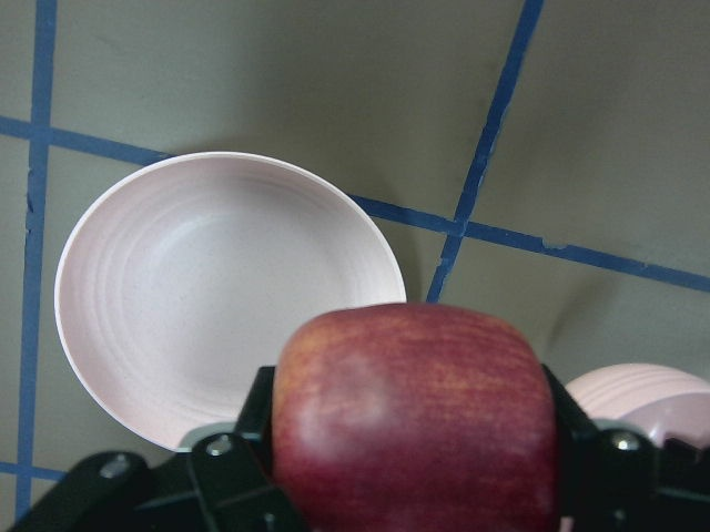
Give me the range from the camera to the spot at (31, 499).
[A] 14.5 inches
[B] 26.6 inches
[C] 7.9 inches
[A] 14.5 inches

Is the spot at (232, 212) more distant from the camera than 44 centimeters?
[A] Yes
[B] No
[B] No

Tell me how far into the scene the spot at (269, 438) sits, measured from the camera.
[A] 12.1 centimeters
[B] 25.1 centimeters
[A] 12.1 centimeters

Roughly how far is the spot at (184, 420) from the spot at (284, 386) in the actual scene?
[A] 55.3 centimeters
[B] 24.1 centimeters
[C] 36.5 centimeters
[B] 24.1 centimeters

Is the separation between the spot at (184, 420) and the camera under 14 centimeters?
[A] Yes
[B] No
[B] No

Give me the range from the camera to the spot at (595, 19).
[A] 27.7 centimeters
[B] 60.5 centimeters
[A] 27.7 centimeters

